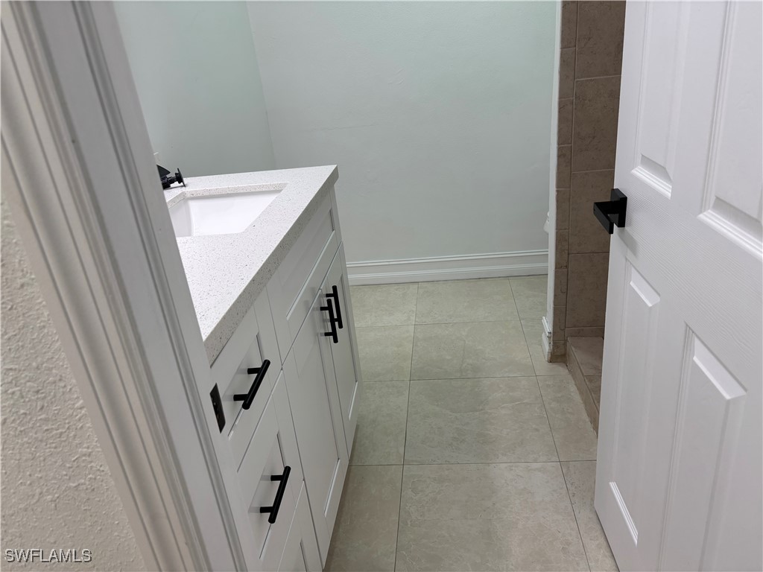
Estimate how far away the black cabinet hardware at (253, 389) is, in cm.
92.2
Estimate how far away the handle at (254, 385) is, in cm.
92.2
